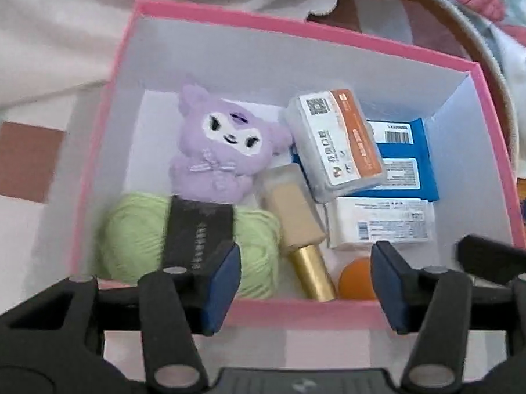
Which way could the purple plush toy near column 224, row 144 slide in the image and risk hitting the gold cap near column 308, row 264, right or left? right
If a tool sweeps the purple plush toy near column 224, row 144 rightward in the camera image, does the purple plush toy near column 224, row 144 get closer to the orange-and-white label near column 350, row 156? yes
